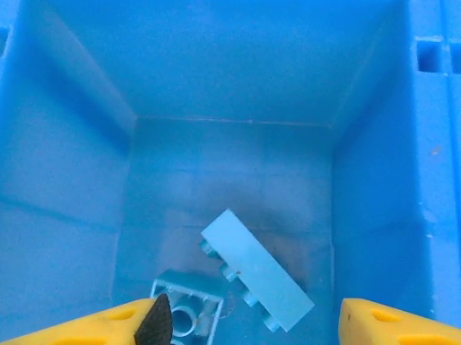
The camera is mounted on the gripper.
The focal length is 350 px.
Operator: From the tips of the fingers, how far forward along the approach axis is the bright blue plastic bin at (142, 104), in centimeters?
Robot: 13.4 centimeters
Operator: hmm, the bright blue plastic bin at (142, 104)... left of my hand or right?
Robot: Left
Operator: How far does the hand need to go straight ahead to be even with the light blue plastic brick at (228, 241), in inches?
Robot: 3.0 inches
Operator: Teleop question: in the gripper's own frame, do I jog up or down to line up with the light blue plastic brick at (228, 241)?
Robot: Down
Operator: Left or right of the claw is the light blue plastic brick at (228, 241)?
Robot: Left
